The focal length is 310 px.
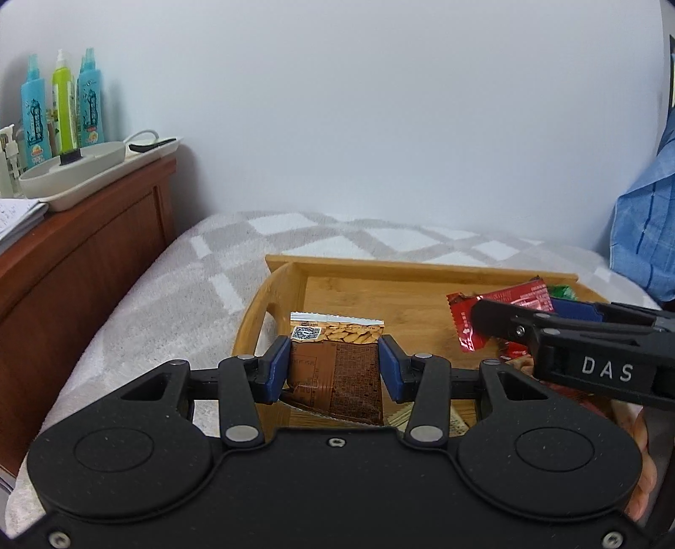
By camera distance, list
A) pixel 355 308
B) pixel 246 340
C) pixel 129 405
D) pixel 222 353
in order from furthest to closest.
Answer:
pixel 355 308
pixel 222 353
pixel 246 340
pixel 129 405

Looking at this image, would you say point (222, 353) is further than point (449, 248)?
No

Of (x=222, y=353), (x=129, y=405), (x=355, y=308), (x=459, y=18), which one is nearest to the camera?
(x=129, y=405)

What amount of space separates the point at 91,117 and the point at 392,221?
575 millimetres

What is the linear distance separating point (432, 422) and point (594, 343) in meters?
0.071

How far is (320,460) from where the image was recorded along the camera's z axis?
5.4 cm

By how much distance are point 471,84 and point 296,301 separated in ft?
1.457

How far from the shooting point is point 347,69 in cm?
42.2

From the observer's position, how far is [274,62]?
41.5 centimetres

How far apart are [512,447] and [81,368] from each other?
0.320 metres

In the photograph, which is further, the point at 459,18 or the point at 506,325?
the point at 459,18

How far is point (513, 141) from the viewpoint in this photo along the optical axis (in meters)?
0.465

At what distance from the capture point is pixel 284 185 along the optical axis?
0.525m

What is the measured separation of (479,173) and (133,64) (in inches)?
26.10

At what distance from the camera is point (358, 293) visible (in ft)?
0.956

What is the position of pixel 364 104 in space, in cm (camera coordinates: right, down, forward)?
(4.4, -25.7, 45.1)

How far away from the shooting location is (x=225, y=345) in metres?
0.241

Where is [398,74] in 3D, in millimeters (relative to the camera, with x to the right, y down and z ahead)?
(97, -301, 423)

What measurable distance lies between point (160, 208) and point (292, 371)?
0.391 m

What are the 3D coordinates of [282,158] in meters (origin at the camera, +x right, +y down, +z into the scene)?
(-0.090, -0.181, 0.500)

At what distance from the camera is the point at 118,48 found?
371 mm

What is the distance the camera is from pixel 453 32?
1.231 ft

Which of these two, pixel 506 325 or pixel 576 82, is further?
pixel 576 82
